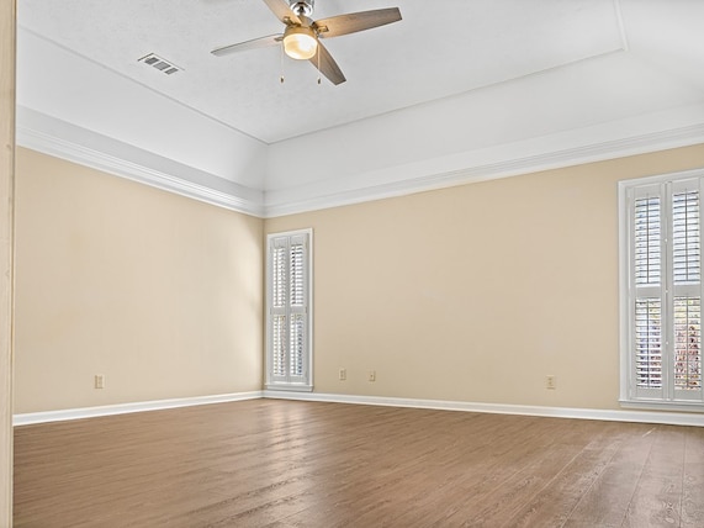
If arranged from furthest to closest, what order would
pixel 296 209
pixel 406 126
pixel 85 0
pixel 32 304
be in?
pixel 296 209
pixel 406 126
pixel 32 304
pixel 85 0

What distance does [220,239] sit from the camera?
308 inches

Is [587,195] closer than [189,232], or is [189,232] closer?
[587,195]

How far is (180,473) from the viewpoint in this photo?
3.41m

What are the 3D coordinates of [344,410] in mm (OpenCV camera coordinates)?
(-90, 1776, 6691)

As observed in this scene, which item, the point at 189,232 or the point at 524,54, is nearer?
the point at 524,54

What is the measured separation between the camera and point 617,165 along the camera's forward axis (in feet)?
19.4

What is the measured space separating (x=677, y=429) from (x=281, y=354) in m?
5.14

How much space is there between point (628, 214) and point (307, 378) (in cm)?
467

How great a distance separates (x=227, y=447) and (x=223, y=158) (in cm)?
446

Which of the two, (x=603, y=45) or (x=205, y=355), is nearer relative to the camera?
(x=603, y=45)

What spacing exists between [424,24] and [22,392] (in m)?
5.14

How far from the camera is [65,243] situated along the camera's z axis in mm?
5833

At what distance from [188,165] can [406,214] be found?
9.73 feet

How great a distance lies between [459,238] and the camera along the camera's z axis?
6846 mm

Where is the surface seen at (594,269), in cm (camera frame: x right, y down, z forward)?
(259, 6, 591)

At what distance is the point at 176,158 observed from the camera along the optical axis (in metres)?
7.08

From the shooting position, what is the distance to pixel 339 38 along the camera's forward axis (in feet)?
17.0

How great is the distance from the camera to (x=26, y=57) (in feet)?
16.5

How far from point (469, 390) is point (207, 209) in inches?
167

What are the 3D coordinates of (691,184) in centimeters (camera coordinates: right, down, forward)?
(336, -79, 549)

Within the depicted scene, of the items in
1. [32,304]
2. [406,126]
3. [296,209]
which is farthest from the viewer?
[296,209]

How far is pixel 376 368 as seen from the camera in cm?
735
